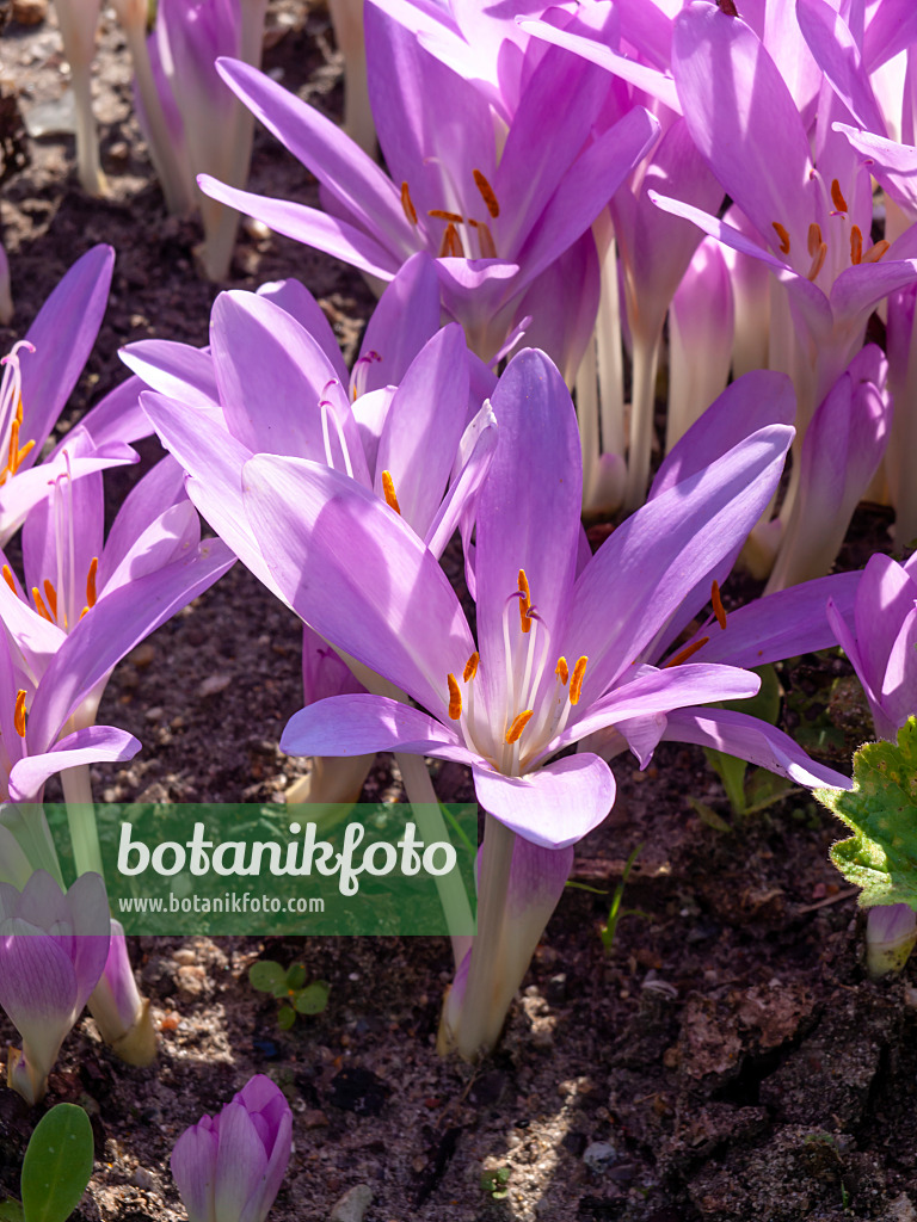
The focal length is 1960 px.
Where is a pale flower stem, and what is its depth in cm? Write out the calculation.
Pixel: (487, 949)
Endpoints: (472, 1059), (502, 824)
Size in pixels = sqrt((502 - 472)^2 + (1059 - 824)^2) = 237 px
True size: about 5.8 cm
Distance from the camera = focal length * true size / size in pixels = 1960 * 5.8 / 237 = 48.0 cm
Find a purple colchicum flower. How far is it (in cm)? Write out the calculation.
Pixel: (523, 640)
Endpoints: (445, 1045), (558, 375)
Size in pixels = sqrt((558 - 445)^2 + (1045 - 375)^2) = 679 px
True size: about 15.2 cm
Distance from the camera = focal length * true size / size in pixels = 1960 * 15.2 / 679 = 43.9 cm
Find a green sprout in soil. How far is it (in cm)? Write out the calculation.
Pixel: (289, 989)
Endpoints: (251, 967), (322, 1010)
Size in pixels = sqrt((322 - 251)^2 + (1010 - 967)^2) = 83 px
True size: about 2.2 cm
Distance from the camera = focal length * true size / size in pixels = 1960 * 2.2 / 83 = 52.0 cm
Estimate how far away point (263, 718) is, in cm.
58.3
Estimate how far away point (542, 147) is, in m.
0.496
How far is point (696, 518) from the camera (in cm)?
43.6
